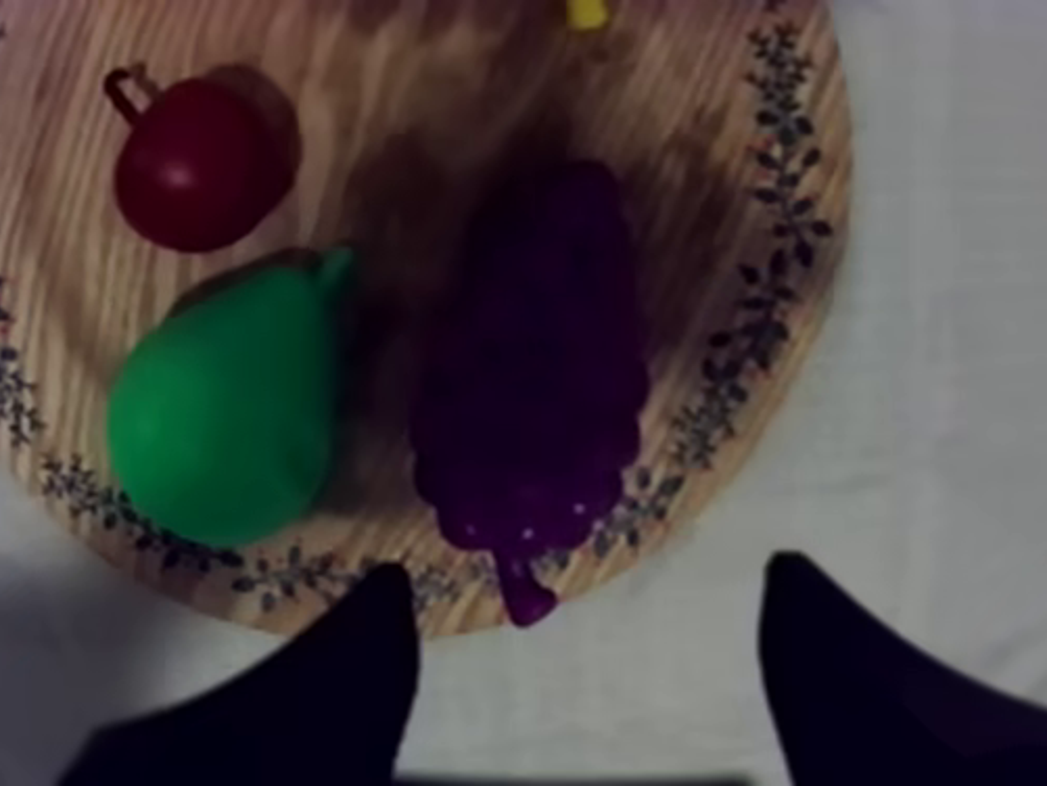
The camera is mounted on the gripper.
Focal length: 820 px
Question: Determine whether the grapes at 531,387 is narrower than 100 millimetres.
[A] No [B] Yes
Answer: B

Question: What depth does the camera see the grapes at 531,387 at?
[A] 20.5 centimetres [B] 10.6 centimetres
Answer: A

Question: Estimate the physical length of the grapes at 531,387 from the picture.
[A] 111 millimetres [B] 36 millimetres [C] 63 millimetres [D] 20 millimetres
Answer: A

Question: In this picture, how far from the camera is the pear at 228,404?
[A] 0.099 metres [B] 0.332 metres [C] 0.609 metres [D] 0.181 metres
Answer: D

